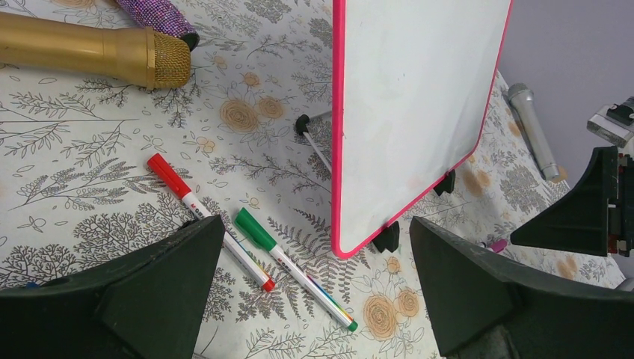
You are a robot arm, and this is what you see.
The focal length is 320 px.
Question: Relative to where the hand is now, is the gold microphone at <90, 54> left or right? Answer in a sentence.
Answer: Relative to my fingers, the gold microphone at <90, 54> is on my left.

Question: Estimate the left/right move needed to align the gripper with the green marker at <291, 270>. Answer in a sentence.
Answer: Relative to the jaws, the side-to-side position of the green marker at <291, 270> is 2.0 centimetres to the left.

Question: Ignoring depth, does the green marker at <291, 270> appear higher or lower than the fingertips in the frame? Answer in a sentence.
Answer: In the frame, the green marker at <291, 270> appears lower than the fingertips.

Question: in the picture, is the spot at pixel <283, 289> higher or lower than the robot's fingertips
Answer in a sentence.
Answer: In the picture, the spot at pixel <283, 289> appears lower than the robot's fingertips.

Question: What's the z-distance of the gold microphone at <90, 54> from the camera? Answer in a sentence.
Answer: Judging by eye, the gold microphone at <90, 54> is 23.7 centimetres from the camera.

